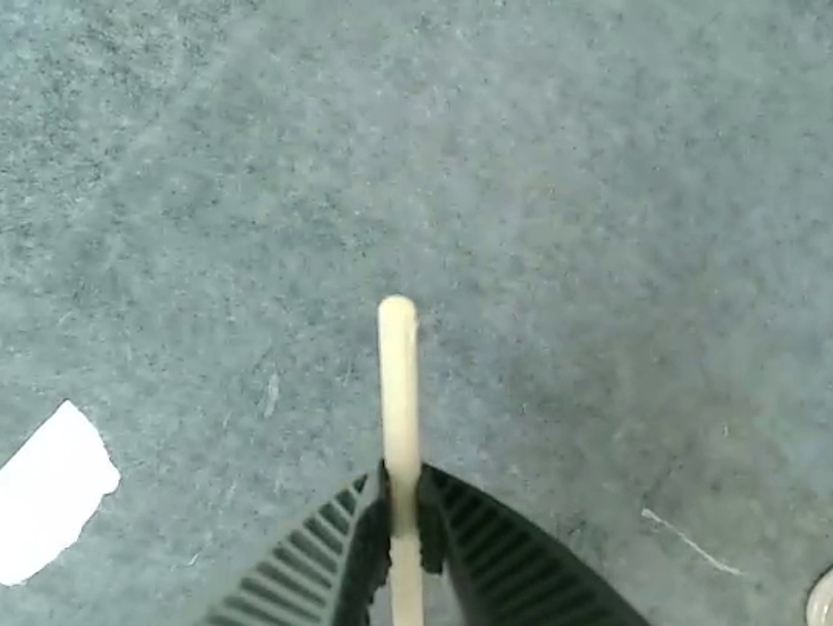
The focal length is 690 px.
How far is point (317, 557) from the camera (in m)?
0.101
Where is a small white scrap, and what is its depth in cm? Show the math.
Location: (37, 491)
Edges: (2, 469), (76, 538)
Size in pixels = √((76 - 2)² + (538 - 469)²) = 101 px
True size ≈ 3.4 cm
Distance = focal length · true size / size in pixels = 690 · 3.4 / 101 = 23.2 cm
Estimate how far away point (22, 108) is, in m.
0.226
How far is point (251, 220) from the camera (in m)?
0.243
